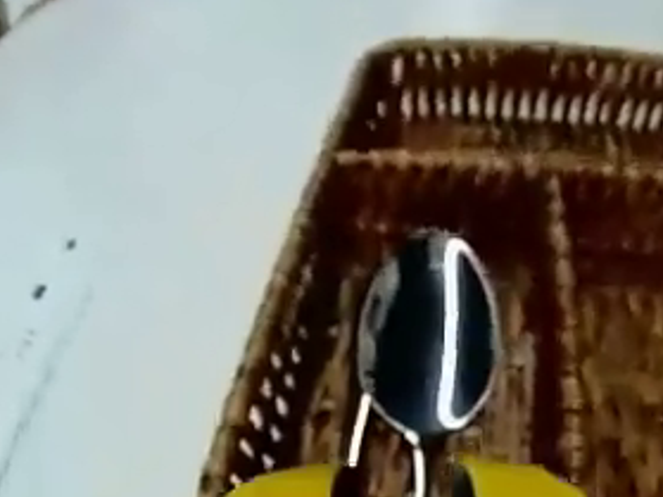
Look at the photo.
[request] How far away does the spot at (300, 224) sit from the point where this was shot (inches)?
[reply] Approximately 6.2 inches.
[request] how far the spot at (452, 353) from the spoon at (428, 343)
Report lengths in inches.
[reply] Approximately 0.3 inches.
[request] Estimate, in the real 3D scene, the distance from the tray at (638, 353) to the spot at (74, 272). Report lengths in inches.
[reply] Approximately 10.0 inches.
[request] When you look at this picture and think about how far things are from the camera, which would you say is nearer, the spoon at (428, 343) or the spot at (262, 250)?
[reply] The spoon at (428, 343).
